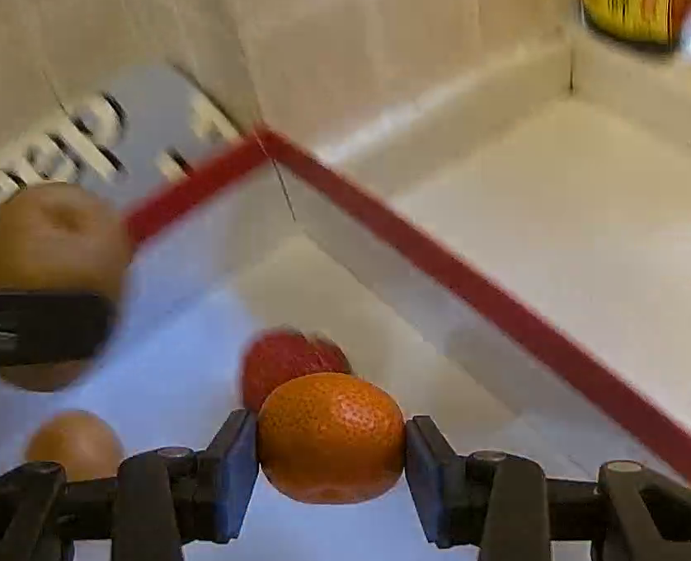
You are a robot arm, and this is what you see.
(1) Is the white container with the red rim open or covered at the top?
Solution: The container is open at the top.
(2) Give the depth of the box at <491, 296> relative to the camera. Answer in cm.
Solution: Estimated at 20.1cm.
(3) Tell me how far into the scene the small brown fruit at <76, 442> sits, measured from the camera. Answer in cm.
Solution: It's 22.1cm away.
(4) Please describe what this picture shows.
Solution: A two-fingered black gripper holds an orange citrus fruit above a white, red-rimmed container in which a red fruit and a brownish round object are visible, while another round brown object appears at the left beside a dark object.
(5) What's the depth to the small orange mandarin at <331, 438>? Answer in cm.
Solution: I'd estimate 12.4cm.
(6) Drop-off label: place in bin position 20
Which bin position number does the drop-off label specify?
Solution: The label specifies bin position 20.
